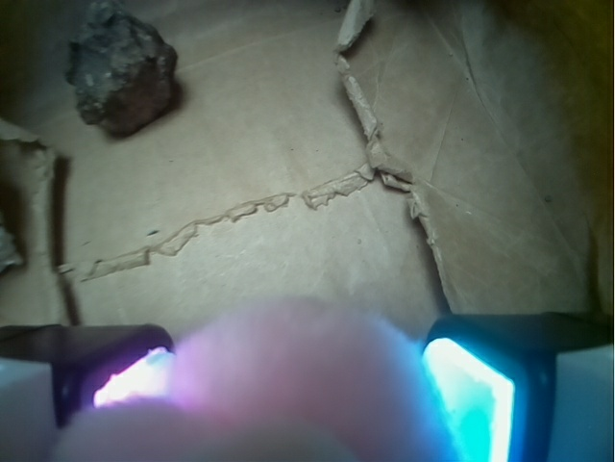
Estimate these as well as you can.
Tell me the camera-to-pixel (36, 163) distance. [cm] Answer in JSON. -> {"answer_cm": 9.8}
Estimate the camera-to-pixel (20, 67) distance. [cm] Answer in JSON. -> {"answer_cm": 10.3}
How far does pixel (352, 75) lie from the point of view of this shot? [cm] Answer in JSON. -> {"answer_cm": 9.8}
